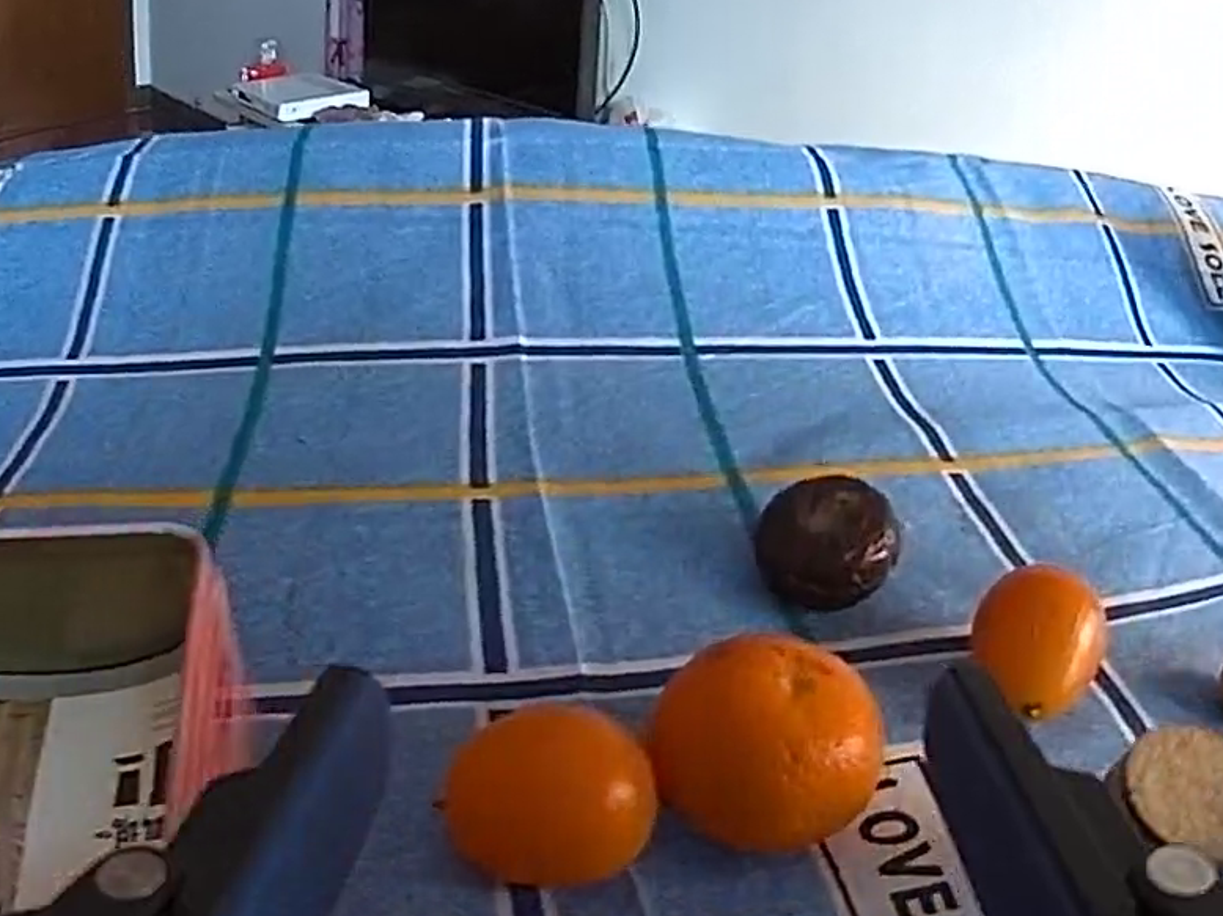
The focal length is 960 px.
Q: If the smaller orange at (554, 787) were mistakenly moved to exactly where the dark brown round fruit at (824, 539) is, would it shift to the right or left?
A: Right
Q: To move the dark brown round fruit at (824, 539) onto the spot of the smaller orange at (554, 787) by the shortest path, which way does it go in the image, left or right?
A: Left
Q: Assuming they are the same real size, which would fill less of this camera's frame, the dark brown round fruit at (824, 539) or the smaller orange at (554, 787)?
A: The dark brown round fruit
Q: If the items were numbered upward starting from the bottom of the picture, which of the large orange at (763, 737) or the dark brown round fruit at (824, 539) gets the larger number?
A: The dark brown round fruit
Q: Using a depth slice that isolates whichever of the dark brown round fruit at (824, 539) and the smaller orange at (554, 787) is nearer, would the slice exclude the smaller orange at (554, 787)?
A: No
